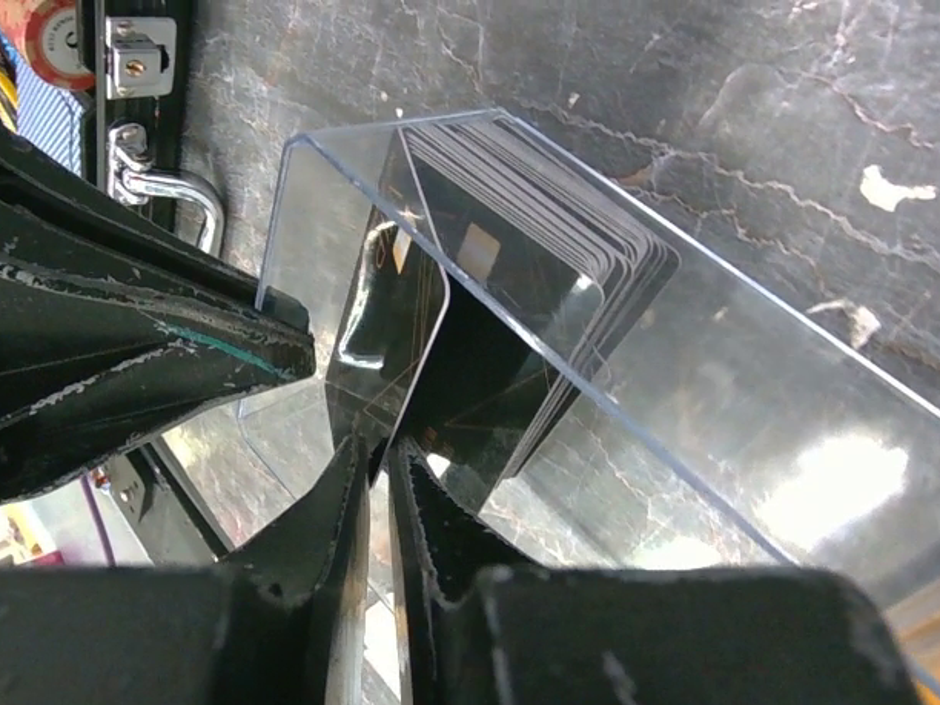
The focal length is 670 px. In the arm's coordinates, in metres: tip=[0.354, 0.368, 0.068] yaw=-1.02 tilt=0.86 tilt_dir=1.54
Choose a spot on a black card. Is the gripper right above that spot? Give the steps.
Black card: at (390, 330)
Spot straight below the gripper: (526, 366)
Gap right in the picture ≈ -0.003 m
Gap up in the picture ≈ 0.025 m
Picture right, in the arm's axes = (cos(yaw), sin(yaw)) = (cos(-1.02), sin(-1.02)) = (0.523, -0.852)
Picture up, in the arm's axes = (-sin(yaw), cos(yaw)) = (0.852, 0.523)
Move = gap right * picture right + gap up * picture up = -0.003 * (0.523, -0.852) + 0.025 * (0.852, 0.523) = (0.020, 0.016) m
New position = tip + move = (0.354, 0.368) + (0.020, 0.016) = (0.374, 0.384) m
Distance to move = sqrt(0.020^2 + 0.016^2) = 0.026 m
Lined up (within 0.02 m)? 0.026 >= 0.02, so no
